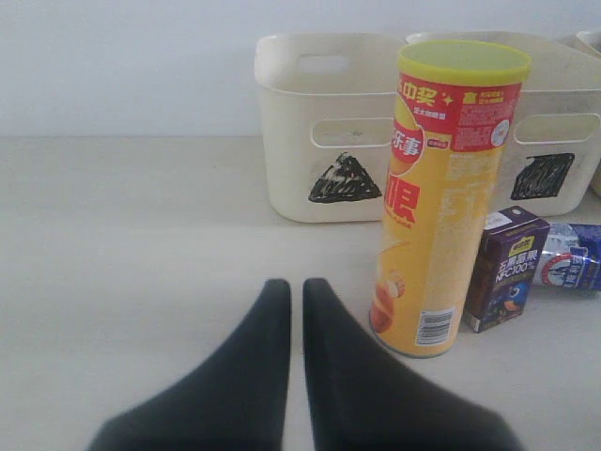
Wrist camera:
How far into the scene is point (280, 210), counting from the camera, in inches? That's 19.2 inches.
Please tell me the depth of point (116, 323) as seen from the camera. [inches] That's 14.4 inches.
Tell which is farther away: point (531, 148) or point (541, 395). Point (531, 148), I'd say.
